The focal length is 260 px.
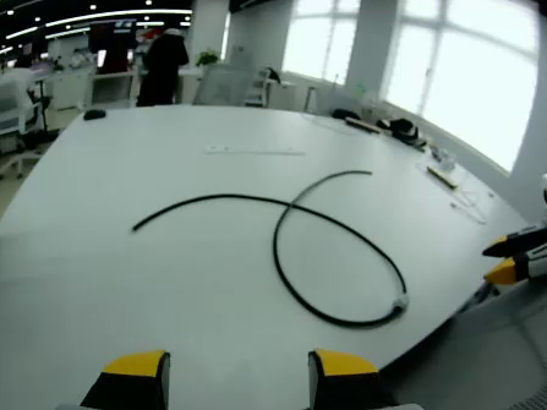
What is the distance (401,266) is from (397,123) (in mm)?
1370

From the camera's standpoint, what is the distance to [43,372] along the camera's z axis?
5.02 inches

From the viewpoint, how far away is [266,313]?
266 millimetres

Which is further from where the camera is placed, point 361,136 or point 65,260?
point 361,136

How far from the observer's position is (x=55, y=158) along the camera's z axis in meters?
0.48

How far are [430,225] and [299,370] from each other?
1.685 feet

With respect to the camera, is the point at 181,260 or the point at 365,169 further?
the point at 365,169

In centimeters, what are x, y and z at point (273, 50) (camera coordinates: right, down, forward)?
(8.9, -272.1, 398.7)

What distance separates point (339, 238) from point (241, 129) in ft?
1.86

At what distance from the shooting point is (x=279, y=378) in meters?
0.20

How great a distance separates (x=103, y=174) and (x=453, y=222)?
898 millimetres

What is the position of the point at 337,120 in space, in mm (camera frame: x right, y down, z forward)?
(374, -490, 1415)

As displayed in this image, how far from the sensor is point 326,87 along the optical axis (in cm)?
320.9

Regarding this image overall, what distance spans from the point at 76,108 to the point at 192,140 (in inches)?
180.92

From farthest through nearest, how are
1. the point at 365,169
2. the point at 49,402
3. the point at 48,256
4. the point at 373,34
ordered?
the point at 373,34, the point at 365,169, the point at 48,256, the point at 49,402

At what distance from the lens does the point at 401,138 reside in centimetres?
145.6

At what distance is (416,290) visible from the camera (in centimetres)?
35.0

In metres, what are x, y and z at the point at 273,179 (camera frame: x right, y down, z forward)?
(0.001, -0.055, 0.556)

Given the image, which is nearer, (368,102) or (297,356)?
(297,356)

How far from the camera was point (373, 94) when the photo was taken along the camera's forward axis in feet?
8.46

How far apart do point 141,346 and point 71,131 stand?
2.665 feet

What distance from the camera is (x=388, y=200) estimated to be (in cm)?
61.1

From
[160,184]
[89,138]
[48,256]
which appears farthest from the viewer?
[89,138]
